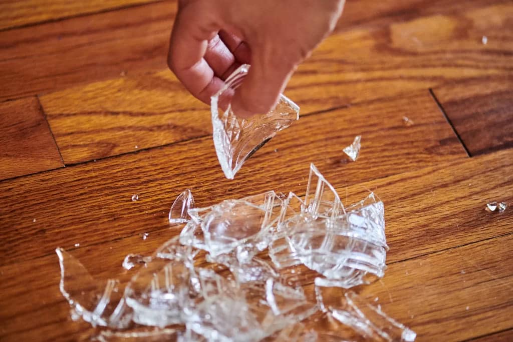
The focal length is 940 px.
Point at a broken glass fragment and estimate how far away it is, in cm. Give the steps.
Location: (244, 129)
Edge pixels: (219, 161), (281, 94)
Span in the image = √((281 − 219)² + (161 − 94)²) = 91 px
True span ≈ 6.0 cm
Distance from the camera = focal length × true span ÷ span in the image = 940 × 6.0 ÷ 91 = 62.0 cm
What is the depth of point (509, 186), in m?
0.64
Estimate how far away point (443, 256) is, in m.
0.60
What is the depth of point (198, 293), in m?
0.56
